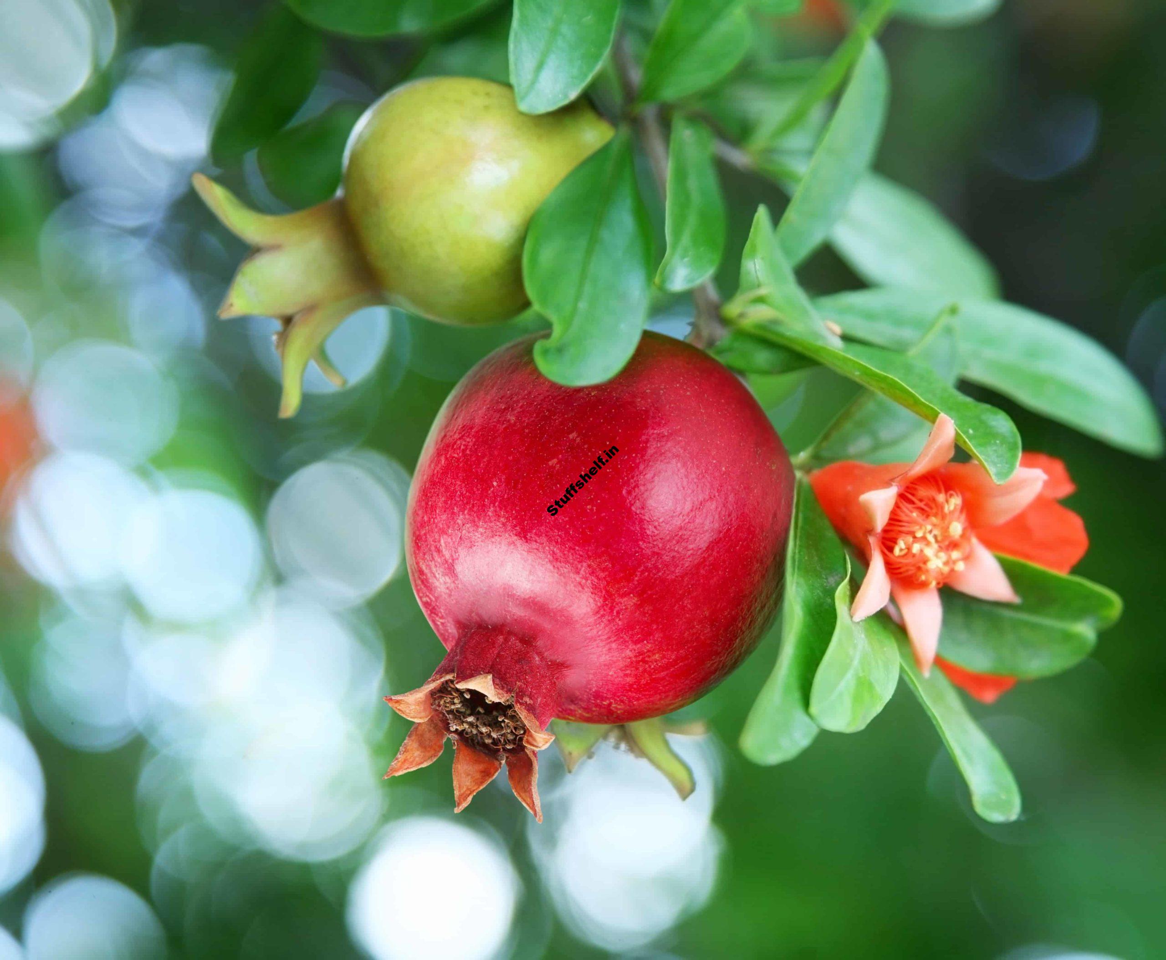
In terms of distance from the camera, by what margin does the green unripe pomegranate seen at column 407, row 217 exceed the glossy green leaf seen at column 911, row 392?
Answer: Approx. 4.4 cm
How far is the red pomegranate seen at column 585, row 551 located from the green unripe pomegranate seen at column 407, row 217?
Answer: Approx. 8.8 cm
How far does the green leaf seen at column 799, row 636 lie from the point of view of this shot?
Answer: Approx. 28.0 cm
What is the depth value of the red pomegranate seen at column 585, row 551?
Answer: Approx. 28.1 cm
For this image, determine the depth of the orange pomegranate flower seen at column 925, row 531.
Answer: Approx. 30.0 cm
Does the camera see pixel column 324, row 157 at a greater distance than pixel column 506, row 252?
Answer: Yes
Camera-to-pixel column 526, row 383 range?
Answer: Approx. 29.9 cm
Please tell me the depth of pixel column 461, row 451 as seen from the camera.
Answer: Approx. 29.3 cm
